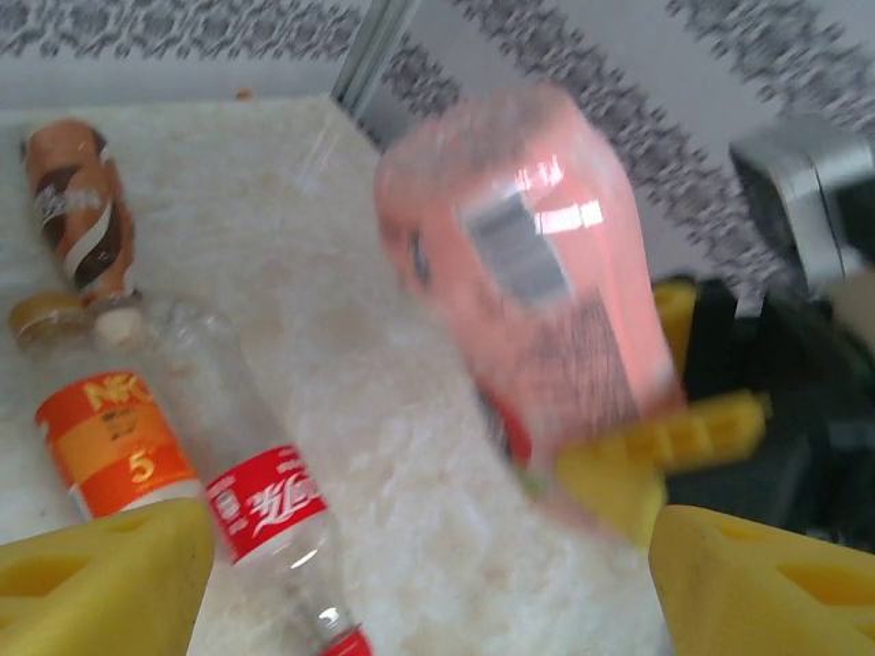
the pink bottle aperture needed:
2.3 inches
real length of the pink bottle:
4.4 inches
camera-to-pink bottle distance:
4.9 inches
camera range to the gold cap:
12.3 inches
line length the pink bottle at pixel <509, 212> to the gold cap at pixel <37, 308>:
12.3 inches
